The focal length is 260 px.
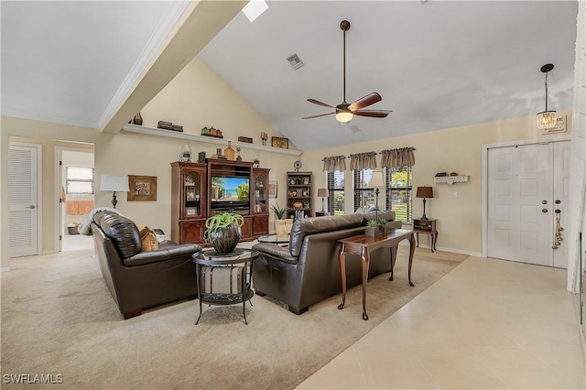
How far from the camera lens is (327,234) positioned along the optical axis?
2.72 m

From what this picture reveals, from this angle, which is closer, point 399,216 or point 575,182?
point 575,182

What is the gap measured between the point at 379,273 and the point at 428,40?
3.55 meters

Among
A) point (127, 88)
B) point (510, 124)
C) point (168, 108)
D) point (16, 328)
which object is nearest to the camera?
point (16, 328)

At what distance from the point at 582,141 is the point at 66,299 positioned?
18.0 ft

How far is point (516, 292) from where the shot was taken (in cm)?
324

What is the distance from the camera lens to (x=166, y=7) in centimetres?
199

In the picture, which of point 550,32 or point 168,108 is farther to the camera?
point 168,108

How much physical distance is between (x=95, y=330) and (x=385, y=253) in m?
3.54

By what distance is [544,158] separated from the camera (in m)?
4.40

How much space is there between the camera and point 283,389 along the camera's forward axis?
164 centimetres

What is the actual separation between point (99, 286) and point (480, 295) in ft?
16.0

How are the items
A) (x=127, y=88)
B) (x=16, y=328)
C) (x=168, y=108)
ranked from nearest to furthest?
(x=16, y=328) < (x=127, y=88) < (x=168, y=108)

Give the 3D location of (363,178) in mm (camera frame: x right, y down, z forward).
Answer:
(1868, -427, 6832)

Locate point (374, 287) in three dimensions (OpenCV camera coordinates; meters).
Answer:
(1.08, 1.22, 3.39)

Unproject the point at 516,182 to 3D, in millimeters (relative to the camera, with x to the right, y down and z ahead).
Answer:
(4100, -226, 4691)

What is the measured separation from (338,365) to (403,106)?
16.2 feet

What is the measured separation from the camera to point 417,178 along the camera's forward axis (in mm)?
5832

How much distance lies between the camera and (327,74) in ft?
16.6

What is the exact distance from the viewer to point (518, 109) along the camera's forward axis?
4.52 metres

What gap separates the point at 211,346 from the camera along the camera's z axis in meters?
2.08

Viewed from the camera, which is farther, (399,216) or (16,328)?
(399,216)

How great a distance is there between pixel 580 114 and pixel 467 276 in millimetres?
2492
